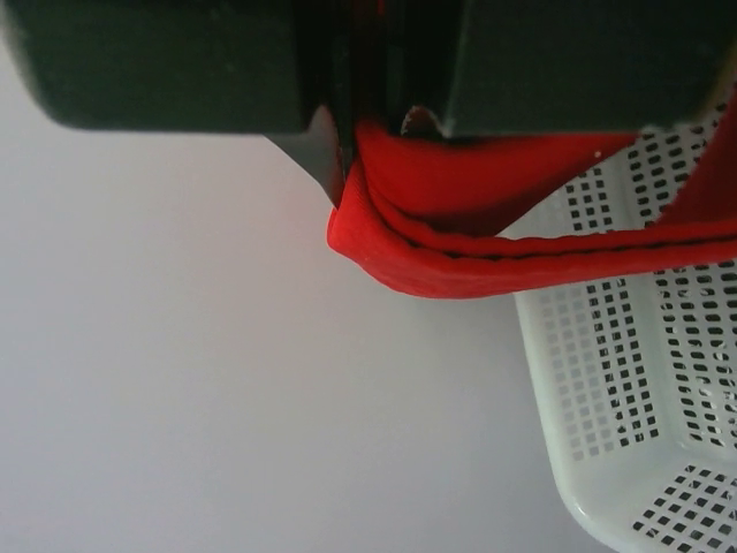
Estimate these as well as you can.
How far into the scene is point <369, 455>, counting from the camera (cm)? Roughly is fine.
From the viewpoint of this photo, point <369, 455> is 37 cm away.
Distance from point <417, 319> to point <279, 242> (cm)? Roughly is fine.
The actual distance between point <279, 242> and point <417, 319> is close to 14 cm.
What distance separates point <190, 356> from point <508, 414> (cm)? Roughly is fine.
Measured in 3D, the distance from point <190, 356> to point <508, 414> is 29 cm.
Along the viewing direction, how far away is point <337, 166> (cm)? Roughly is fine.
Point <337, 166> sits 9 cm from the camera.
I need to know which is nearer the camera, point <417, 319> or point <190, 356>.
Of point <417, 319> and point <190, 356>, the lower depth value goes to point <190, 356>.
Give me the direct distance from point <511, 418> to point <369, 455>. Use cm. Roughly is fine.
In the real scene, point <511, 418> and point <369, 455> are separated by 14 cm, point to point.
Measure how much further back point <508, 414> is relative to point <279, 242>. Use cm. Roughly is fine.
The distance from the camera to point <508, 414> exceeds that to point <279, 242> by 6 cm.
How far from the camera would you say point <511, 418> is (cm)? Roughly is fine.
In this image, the depth of point <511, 418> is roughly 42 cm.
